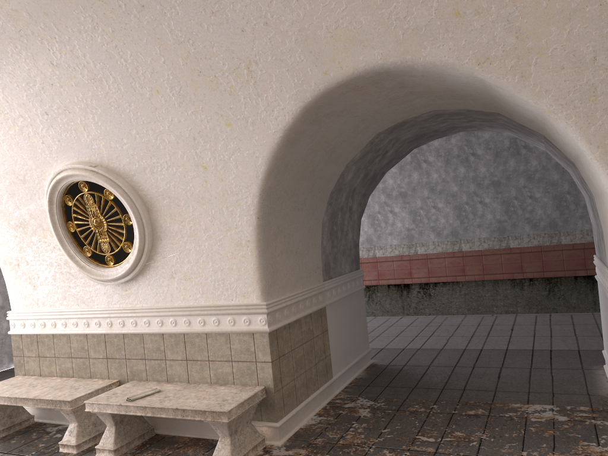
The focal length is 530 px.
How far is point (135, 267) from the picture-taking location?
5017 mm

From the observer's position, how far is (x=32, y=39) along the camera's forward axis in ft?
13.1

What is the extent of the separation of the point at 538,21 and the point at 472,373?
4125 millimetres

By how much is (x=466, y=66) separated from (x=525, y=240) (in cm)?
878

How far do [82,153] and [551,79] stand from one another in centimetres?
386

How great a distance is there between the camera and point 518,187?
1102cm

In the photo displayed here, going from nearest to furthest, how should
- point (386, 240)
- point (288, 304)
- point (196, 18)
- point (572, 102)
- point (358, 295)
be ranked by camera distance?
point (572, 102) < point (196, 18) < point (288, 304) < point (358, 295) < point (386, 240)

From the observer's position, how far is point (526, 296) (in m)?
11.3

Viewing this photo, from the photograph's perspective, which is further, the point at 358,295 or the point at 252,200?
the point at 358,295

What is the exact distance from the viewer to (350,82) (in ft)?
12.1

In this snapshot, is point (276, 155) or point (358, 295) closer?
point (276, 155)

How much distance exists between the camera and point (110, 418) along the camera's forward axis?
4650 mm

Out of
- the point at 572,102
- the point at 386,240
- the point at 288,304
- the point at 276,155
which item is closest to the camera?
the point at 572,102

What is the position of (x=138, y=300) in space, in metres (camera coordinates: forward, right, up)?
(5.13, -1.61, -0.71)

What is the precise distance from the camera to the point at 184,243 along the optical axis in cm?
479

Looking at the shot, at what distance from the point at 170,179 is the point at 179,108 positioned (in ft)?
2.28

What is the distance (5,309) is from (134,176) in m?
5.60

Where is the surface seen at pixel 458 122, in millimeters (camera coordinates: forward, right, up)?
(5912, 1730, 1183)

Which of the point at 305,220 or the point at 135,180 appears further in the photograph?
the point at 305,220

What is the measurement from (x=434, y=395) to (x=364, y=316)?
5.29ft

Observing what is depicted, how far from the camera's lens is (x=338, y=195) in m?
5.87

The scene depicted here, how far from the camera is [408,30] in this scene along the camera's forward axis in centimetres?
328

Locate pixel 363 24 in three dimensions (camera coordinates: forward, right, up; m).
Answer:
(3.33, 0.37, 1.29)
